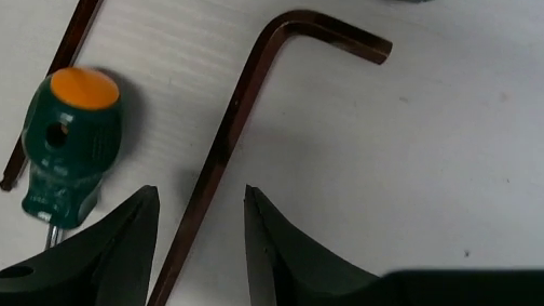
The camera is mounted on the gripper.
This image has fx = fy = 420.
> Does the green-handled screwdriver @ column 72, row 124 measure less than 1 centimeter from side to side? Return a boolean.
false
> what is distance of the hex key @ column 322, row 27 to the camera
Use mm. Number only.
136
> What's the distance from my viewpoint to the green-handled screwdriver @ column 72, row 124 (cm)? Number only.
13.2
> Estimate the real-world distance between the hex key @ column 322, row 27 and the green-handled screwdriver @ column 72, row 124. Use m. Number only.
0.085
